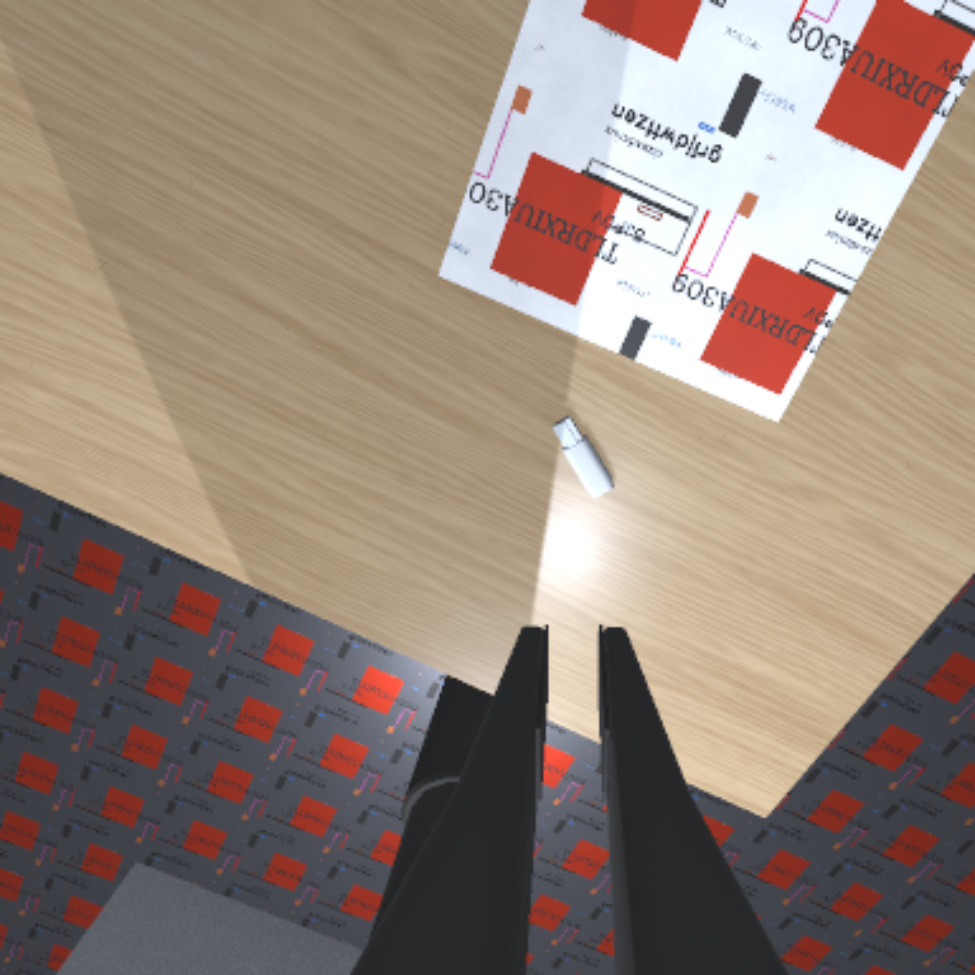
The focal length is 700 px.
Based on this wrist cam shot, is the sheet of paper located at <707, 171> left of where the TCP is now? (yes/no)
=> no
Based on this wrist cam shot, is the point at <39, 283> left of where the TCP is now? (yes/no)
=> yes
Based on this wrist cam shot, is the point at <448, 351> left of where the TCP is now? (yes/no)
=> yes
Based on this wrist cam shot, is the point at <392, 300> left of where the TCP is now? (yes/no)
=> yes
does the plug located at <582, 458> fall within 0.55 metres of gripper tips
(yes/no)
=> yes
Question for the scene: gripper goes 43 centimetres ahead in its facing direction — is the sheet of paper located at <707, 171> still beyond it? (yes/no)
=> no
